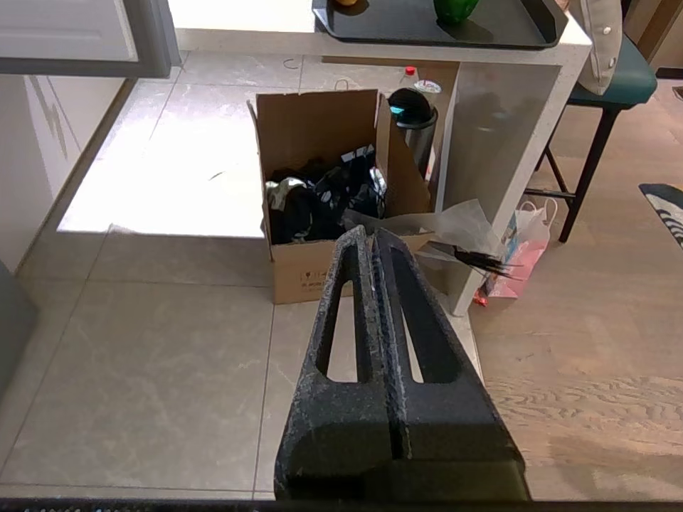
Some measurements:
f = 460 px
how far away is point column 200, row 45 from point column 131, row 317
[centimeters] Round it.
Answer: It's about 87 centimeters.
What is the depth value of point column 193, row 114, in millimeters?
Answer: The camera is 1961 millimeters from point column 193, row 114.
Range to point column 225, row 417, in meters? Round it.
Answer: 1.17 meters, roughly.
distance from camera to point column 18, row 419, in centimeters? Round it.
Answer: It's roughly 112 centimeters from the lens.
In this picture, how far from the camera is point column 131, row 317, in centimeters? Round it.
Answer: Depth: 133 centimeters.
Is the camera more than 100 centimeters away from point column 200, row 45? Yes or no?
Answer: no
